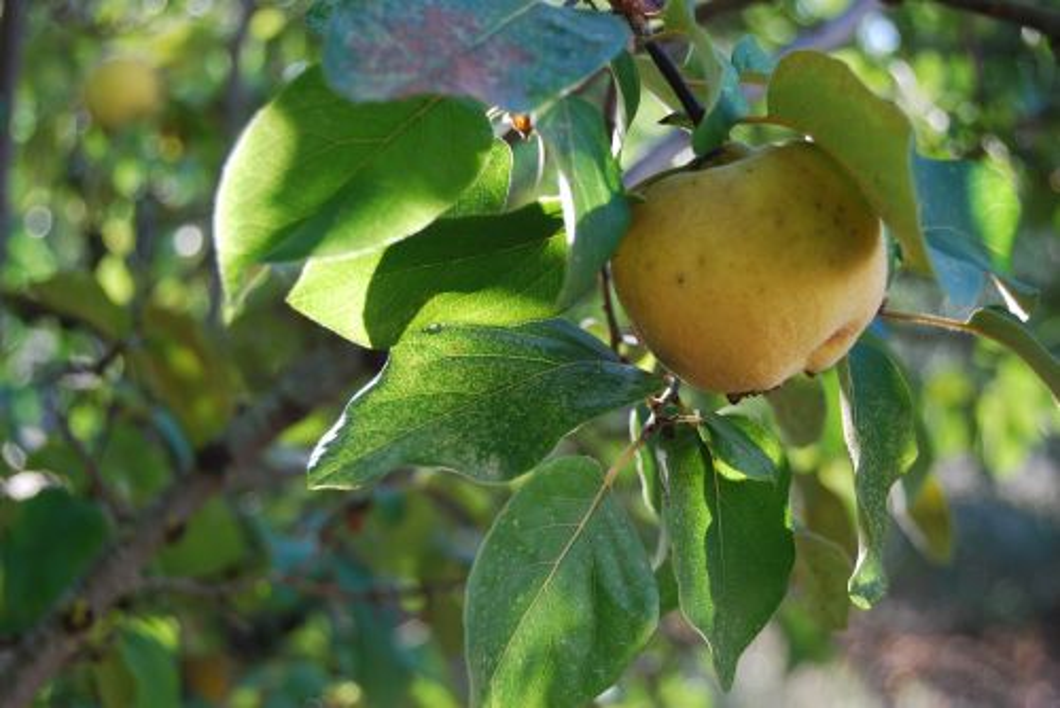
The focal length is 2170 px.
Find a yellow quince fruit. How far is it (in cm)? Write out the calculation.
Position in the image: (753, 268)
Edges: (626, 310), (878, 225)
Size in pixels = √((878 - 626)² + (310 - 225)²) = 266 px
Physical size ≈ 7.4 cm
Distance = focal length · physical size / size in pixels = 2170 · 7.4 / 266 = 60.4 cm
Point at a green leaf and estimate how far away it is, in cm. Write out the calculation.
Position in the image: (475, 401)
Edges: (314, 452), (654, 376)
Size in pixels = √((654 - 314)² + (452 - 376)²) = 348 px
Physical size ≈ 10.3 cm
Distance = focal length · physical size / size in pixels = 2170 · 10.3 / 348 = 64.2 cm
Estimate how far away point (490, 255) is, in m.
0.652
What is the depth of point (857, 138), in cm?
57.9
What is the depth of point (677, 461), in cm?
66.9
